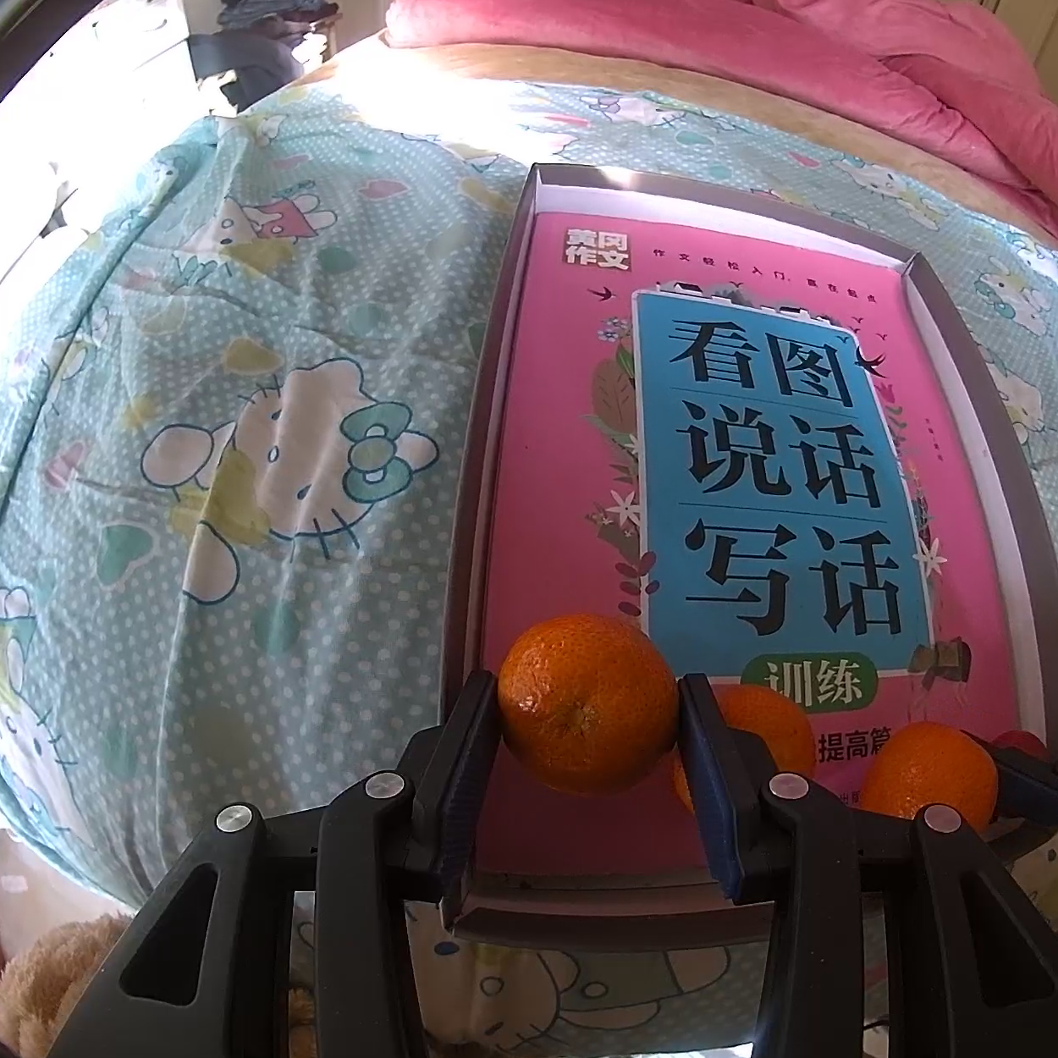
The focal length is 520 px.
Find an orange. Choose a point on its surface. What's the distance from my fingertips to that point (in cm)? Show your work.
Where the fingertips would meet: at (592, 688), depth ≈ 13.1 cm
Orange: at (586, 688), depth ≈ 10.1 cm
Forward = object depth − fingertip depth = 10.1 − 13.1 = -3.0 cm
Right of the fingertips ≈ -0.1 cm
Down from the fingertips ≈ -0.8 cm
Straight-line distance = √(forward² + right² + down²) = √((-3.0)² + (-0.1)² + (-0.8)²) = 3.1 cm
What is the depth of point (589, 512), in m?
0.167
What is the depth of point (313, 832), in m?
0.068
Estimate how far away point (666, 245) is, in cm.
22.5
